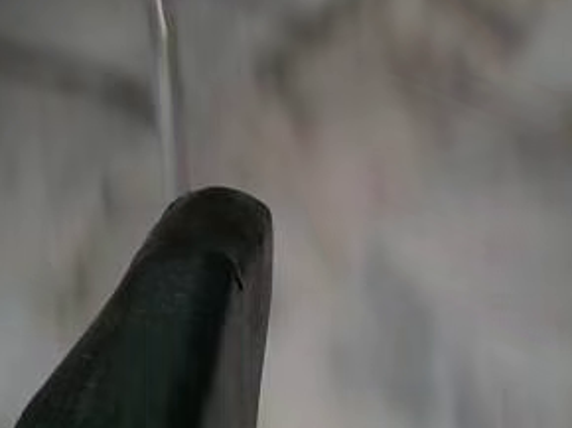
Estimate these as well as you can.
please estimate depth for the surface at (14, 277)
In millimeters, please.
960
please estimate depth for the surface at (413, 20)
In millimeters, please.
1048
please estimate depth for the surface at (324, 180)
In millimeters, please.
932
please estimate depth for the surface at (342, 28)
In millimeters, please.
1069
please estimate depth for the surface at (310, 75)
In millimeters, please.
1032
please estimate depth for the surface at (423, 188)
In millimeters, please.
894
